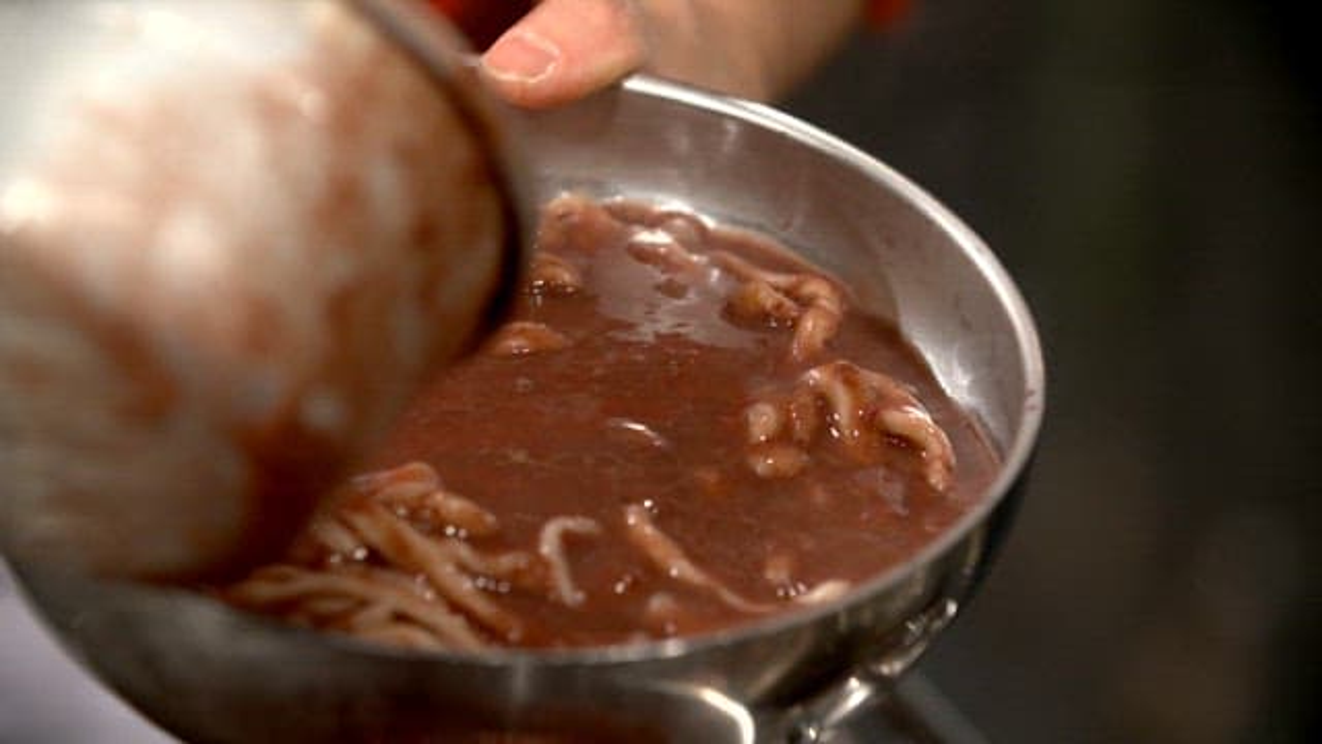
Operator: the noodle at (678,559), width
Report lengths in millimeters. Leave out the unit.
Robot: 6
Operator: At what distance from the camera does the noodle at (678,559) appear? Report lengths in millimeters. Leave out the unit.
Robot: 588
